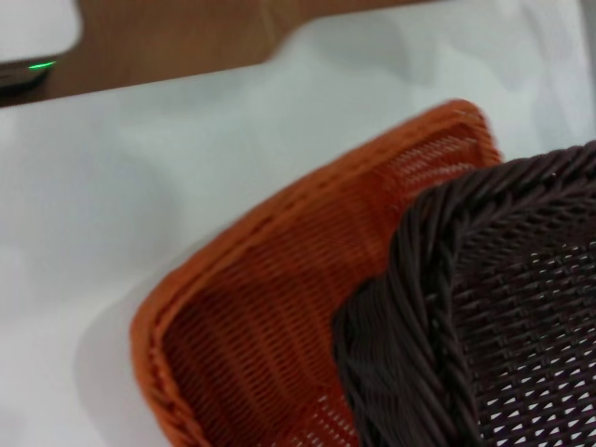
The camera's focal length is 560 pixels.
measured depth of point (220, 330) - 35.7 cm
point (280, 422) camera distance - 39.0 cm
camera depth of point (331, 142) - 42.5 cm
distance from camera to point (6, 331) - 30.0 cm
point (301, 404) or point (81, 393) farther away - point (301, 404)
